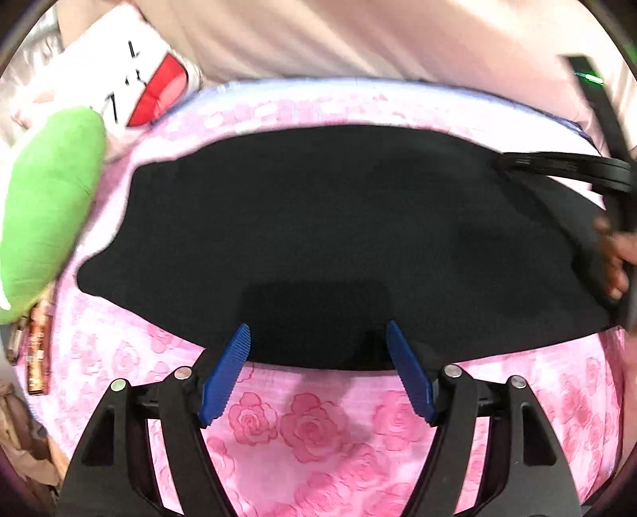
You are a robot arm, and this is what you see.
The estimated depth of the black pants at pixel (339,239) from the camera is 6.5 inches.
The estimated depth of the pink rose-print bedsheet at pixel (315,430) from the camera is 4.4 inches.
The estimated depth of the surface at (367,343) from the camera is 5.3 inches.
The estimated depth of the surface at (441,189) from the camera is 7.1 inches.
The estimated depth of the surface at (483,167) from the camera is 7.3 inches.
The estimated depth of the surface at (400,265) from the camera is 6.0 inches.
